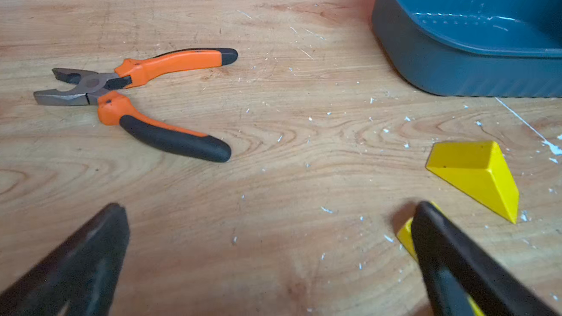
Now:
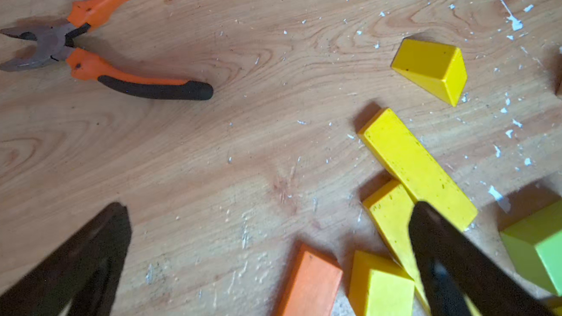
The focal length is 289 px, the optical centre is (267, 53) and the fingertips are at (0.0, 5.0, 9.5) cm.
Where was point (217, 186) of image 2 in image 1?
[213, 273]
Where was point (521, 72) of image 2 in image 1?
out of view
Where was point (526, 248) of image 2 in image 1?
out of view
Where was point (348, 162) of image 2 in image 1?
[389, 274]
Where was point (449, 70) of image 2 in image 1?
[493, 161]
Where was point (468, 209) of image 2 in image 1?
out of view
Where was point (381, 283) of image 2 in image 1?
out of view
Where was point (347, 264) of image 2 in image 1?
out of view
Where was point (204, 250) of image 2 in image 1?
out of view
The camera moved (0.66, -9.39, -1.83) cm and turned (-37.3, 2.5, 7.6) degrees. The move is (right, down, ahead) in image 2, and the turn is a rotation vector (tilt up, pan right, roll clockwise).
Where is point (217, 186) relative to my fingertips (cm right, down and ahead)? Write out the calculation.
Same point in image 1: (213, 273)
Lens distortion: small
Without the rotation = (213, 273) rotated by (37.3, -2.5, -7.6) degrees = (225, 58)
Shift in y = 58 - 186 = -128 px
Pixels from centre = 58 - 53 = 5 px
Depth = (focal length * move down - pixels from centre * move ahead) / shift = (289 * (-9.39) - 5 * (-1.83)) / (-128) = (-2713.71 - (-9.15)) / (-128) = -2704.56 / (-128) = 21.1 cm
Right of the camera ≈ -3.6 cm
Down from the camera ≈ 9.1 cm
From the fingertips = (right, down, depth) - fingertips = (-3.6, 9.1, 21.1) - (0.0, 5.0, 9.5) = (-3.6, 4.1, 11.6) cm
Between the fingers? no
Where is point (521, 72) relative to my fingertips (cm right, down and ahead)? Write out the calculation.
Same point in image 1: out of view, so can't triangulate
Estimated depth ≈ 24.4 cm
Right of the camera ≈ 21.6 cm
Down from the camera ≈ 1.5 cm
From the fingertips = (right, down, depth) - fingertips = (21.6, 1.5, 24.4) - (0.0, 5.0, 9.5) = (21.6, -3.5, 14.9) cm
Between the fingers? no
